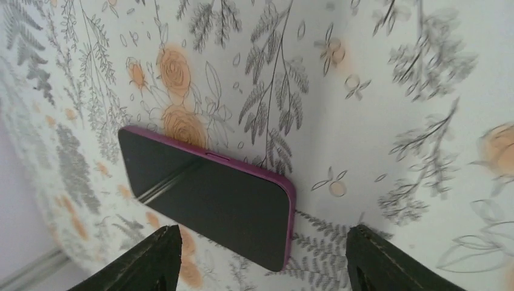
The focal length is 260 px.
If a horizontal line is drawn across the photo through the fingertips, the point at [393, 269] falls below it.
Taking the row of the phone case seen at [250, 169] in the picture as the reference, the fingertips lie below it.
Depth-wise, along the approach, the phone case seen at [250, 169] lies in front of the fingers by 6cm.
